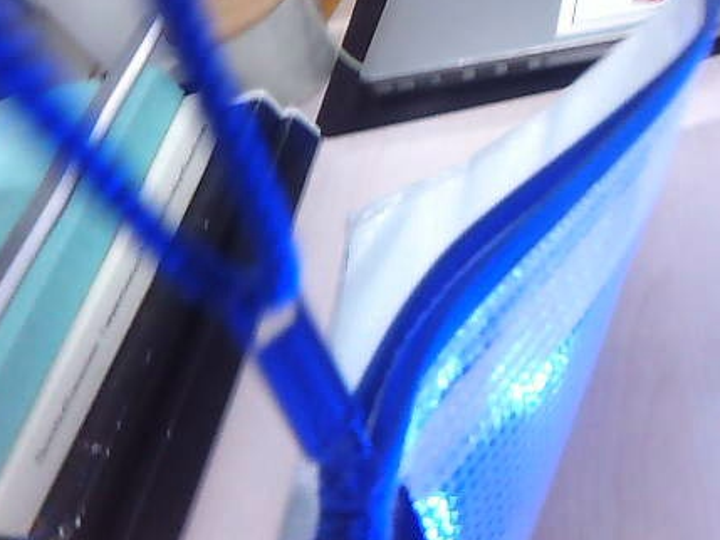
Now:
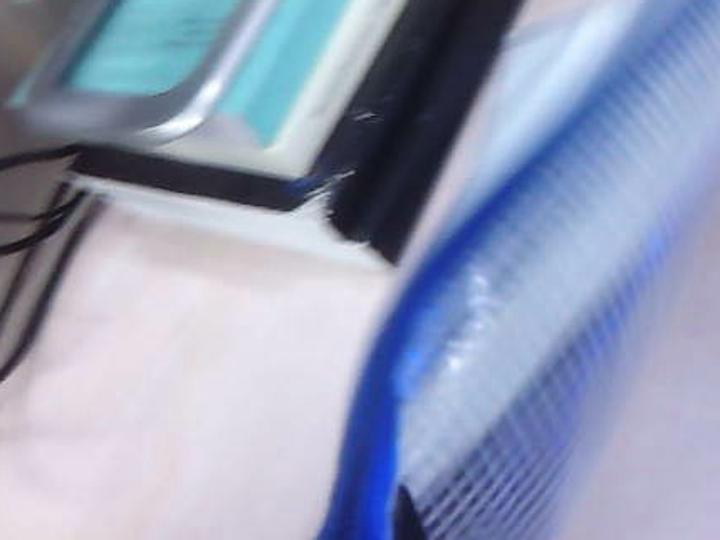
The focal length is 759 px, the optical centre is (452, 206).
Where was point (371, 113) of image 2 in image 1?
[99, 445]
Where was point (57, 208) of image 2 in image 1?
out of view
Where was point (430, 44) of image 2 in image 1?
[167, 351]
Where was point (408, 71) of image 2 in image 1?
[144, 386]
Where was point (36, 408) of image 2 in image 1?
out of view
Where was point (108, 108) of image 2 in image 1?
out of view
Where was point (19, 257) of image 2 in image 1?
out of view
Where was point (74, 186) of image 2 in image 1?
out of view
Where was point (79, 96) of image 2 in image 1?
out of view
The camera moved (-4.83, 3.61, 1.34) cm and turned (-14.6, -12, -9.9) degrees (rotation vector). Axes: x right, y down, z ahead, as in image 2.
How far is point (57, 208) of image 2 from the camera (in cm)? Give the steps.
In image 1: out of view, so can't triangulate
Depth by eye ~ 48.0 cm
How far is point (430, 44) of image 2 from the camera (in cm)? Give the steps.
In image 1: (167, 351)
Lens distortion: small
Without the rotation = (167, 351) rotated by (14.6, 12, 9.9) degrees = (336, 119)
Parallax in x = 336 - 430 = -94 px
Pixels from centre = 336 - 452 = -116 px
Depth = (focal length * move right - pixels from centre * move ahead) / parallax = (759 * (-4.83) - (-116) * 1.34) / (-94) = (-3665.97 - (-155.44)) / (-94) = -3510.53 / (-94) = 37.3 cm
